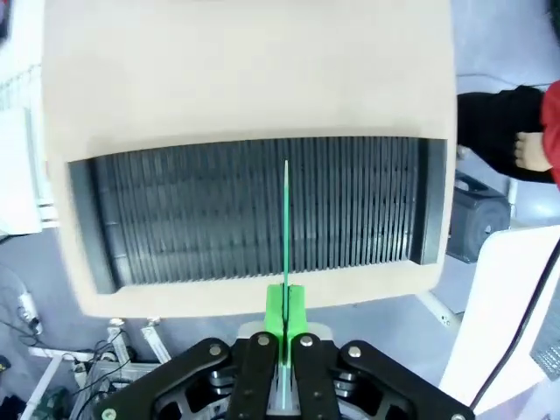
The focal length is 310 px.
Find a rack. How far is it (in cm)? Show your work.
Pixel: (192, 220)
Edges: (255, 140), (268, 275)
Span in the image = sqrt((268 - 255)^2 + (275 - 140)^2) = 136 px
True span ≈ 17.7 cm
Distance from the camera = focal length * true span / span in the image = 310 * 17.7 / 136 = 40.3 cm
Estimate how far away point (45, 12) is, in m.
0.278
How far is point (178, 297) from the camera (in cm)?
42.6
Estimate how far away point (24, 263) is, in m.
1.257
